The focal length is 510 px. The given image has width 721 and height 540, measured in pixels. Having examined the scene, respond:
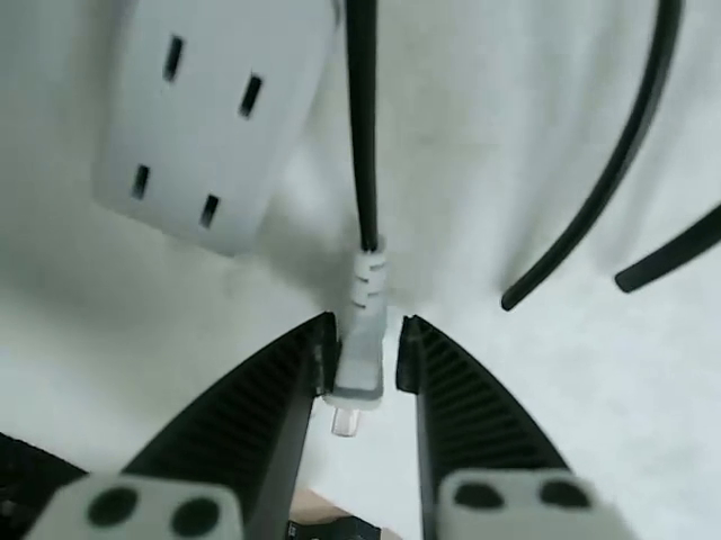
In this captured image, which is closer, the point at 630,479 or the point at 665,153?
the point at 665,153

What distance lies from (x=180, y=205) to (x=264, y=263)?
3.6 cm

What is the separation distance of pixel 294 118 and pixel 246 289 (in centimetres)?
5.9

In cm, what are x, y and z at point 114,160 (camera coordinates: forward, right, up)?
(9.0, -4.2, 1.8)

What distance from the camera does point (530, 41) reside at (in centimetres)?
9.2

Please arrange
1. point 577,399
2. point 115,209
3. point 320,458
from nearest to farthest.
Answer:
point 115,209, point 577,399, point 320,458

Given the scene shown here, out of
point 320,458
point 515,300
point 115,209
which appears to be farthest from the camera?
point 320,458

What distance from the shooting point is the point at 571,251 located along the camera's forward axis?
0.354ft

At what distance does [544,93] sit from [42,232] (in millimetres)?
119

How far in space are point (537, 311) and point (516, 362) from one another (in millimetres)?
19

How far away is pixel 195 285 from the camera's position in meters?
0.13

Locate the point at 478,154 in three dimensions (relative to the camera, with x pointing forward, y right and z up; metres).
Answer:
(0.106, 0.026, 0.022)

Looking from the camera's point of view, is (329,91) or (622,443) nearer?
(329,91)

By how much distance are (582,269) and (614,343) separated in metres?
0.03

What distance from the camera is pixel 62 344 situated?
0.15 metres

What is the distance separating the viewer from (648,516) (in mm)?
177

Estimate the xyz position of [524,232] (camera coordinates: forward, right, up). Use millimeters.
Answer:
(115, 38, 7)

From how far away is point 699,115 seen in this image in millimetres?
97

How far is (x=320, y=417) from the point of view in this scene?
159 mm

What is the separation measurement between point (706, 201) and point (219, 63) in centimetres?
10.0

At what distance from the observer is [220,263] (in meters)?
0.13

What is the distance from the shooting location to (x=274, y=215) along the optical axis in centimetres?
11.8

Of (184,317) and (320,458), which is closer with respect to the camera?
(184,317)
